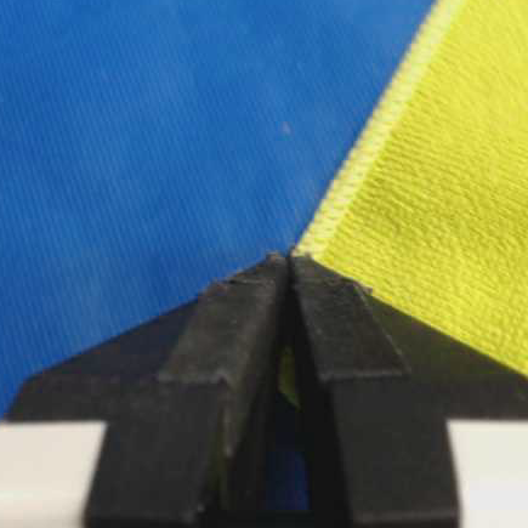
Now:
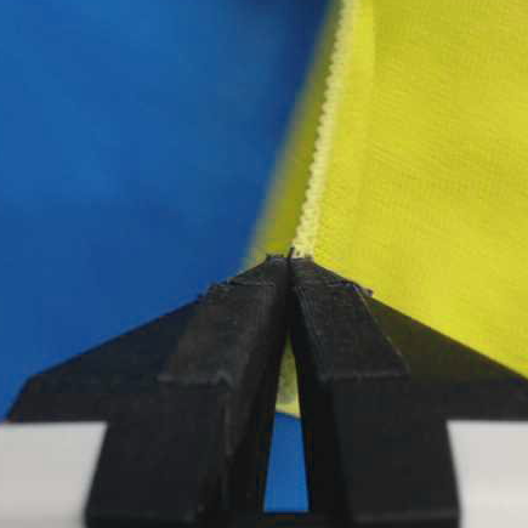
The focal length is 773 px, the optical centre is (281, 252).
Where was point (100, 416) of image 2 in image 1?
on the gripper
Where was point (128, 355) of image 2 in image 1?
on the gripper
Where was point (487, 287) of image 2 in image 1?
out of view
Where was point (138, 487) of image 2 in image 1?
on the gripper
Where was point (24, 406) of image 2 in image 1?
on the gripper
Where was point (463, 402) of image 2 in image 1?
on the gripper
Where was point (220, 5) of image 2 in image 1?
out of view
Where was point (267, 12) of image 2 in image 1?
out of view
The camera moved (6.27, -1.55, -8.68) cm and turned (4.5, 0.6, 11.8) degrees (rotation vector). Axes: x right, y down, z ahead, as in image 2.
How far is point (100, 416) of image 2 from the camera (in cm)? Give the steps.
In image 1: it moves with the camera, so can't triangulate
Depth ≈ 7.3 cm
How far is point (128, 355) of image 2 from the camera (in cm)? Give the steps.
In image 1: it moves with the camera, so can't triangulate
Depth ≈ 8.8 cm
